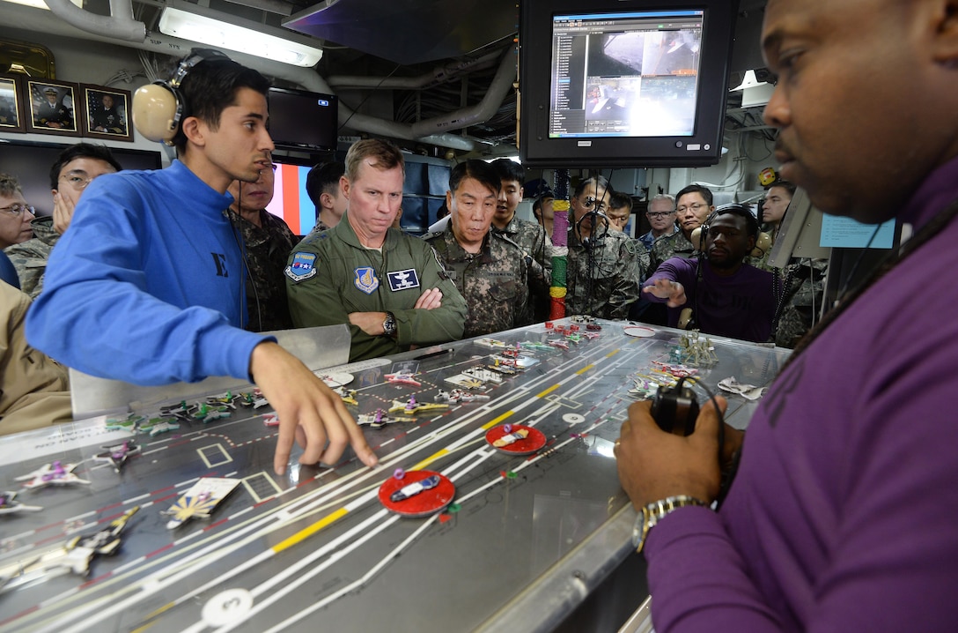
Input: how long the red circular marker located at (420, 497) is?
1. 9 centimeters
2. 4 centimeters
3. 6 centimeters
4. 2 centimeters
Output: 1
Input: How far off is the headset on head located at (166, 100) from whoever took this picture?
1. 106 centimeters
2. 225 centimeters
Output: 1
